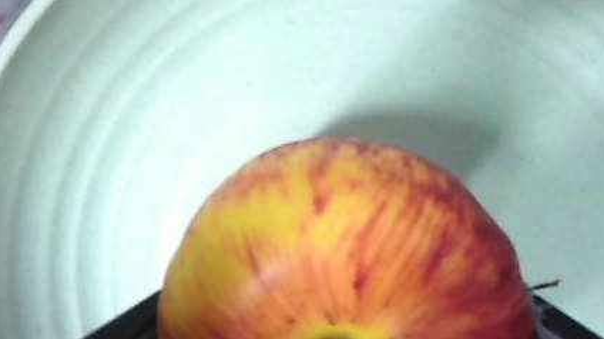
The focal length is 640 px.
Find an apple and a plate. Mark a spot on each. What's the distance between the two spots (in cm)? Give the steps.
Apple: pixel (345, 319), depth ~ 9.7 cm
Plate: pixel (453, 3), depth ~ 15.1 cm
Gap across the image ~ 6.7 cm
Depth gap = 15.1 - 9.7 = 5.4 cm
Distance = sqrt(gap across the image**2 + depth gap**2) = sqrt(6.7**2 + 5.4**2) = 8.6 cm
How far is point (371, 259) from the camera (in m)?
0.10
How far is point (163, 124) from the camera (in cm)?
15.6
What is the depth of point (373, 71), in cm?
15.6
